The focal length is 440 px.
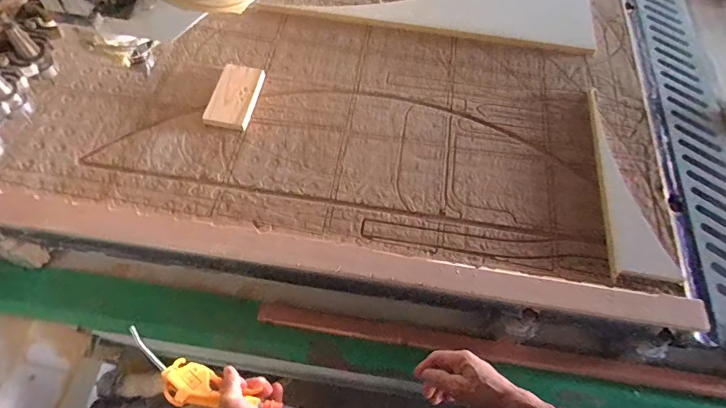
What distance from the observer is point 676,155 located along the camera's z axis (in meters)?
0.904

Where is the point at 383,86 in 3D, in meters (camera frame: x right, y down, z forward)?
(0.044, -0.251, 0.941)

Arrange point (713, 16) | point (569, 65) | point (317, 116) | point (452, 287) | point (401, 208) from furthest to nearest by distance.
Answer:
point (713, 16), point (569, 65), point (317, 116), point (401, 208), point (452, 287)

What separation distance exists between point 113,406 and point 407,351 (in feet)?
2.901

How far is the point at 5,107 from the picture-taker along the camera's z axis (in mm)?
688

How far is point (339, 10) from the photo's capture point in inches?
40.89

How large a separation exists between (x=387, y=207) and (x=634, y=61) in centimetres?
72.0

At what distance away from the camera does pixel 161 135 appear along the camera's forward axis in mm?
843

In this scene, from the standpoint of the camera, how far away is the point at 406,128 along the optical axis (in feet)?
2.907

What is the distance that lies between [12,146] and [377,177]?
0.684 m

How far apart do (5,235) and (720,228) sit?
1.298 meters

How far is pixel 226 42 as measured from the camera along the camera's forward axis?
3.261 feet

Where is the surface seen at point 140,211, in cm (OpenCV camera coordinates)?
(-38.6, 1.3, 76.0)

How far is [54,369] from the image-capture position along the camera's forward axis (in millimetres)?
841

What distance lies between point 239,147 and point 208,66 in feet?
0.763

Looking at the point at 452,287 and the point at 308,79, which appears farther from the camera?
the point at 308,79

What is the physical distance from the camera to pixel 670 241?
79.0 centimetres

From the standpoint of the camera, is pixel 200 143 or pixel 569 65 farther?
pixel 569 65

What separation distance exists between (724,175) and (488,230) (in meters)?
0.542

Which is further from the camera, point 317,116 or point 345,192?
point 317,116

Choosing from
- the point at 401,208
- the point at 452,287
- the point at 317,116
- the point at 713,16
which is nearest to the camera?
the point at 452,287

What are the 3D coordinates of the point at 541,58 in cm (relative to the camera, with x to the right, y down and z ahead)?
(41.0, -33.6, 101.0)

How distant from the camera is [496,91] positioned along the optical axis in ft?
3.114
